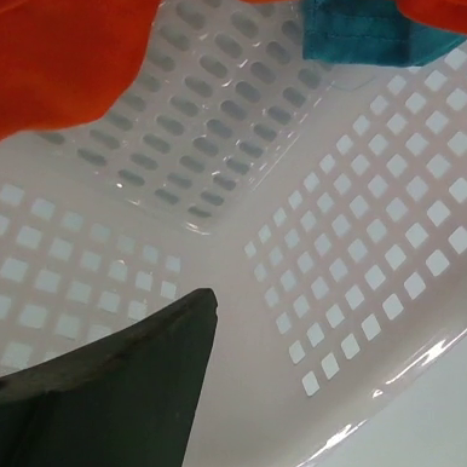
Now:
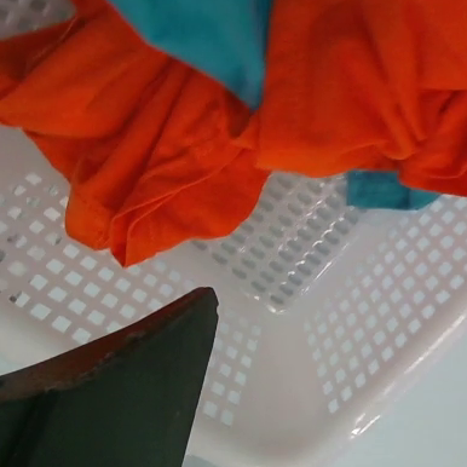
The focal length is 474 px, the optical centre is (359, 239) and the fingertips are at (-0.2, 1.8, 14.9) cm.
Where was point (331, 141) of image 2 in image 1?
out of view
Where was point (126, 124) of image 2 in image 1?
out of view
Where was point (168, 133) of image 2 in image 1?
out of view
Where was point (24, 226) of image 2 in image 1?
out of view
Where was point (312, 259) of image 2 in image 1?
[250, 149]
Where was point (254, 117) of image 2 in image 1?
out of view
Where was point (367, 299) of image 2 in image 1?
[346, 212]
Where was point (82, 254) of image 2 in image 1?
out of view
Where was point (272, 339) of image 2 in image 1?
[201, 275]
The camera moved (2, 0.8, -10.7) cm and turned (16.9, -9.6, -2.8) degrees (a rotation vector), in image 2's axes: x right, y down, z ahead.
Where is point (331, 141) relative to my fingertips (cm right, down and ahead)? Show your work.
Match in image 1: out of view, so can't triangulate
Depth by eye ≈ 21.5 cm
Right of the camera = (x − centre x) × depth ÷ focal length = (331 − 359) × 21.5 ÷ 474 = -1.3 cm
Down from the camera = (y − centre y) × depth ÷ focal length = (141 − 239) × 21.5 ÷ 474 = -4.4 cm
Offset = (right, down, depth) − fingertips = (-1.3, -4.4, 21.5) − (-0.2, 1.8, 14.9) = (-1.1, -6.2, 6.6) cm
Between the fingers? no
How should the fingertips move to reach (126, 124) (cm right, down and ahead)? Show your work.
Match in image 1: out of view, so can't triangulate
Depth by eye ≈ 24.1 cm
Right of the camera ≈ -12.0 cm
Down from the camera ≈ -5.9 cm
Offset = (right, down, depth) − fingertips = (-12.0, -5.9, 24.1) − (-0.2, 1.8, 14.9) = (-11.8, -7.7, 9.2) cm
Between the fingers? no
